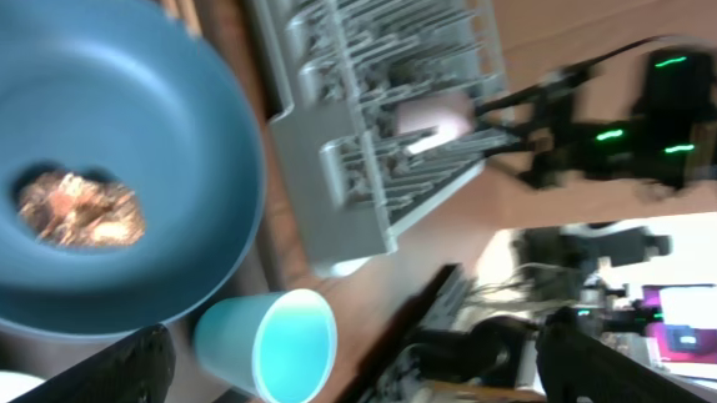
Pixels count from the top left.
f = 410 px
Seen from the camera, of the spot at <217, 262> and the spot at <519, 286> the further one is the spot at <519, 286>.
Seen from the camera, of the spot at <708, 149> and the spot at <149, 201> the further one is the spot at <708, 149>.
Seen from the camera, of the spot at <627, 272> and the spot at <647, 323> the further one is the spot at <627, 272>.
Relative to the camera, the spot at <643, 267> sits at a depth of 2.84 meters.
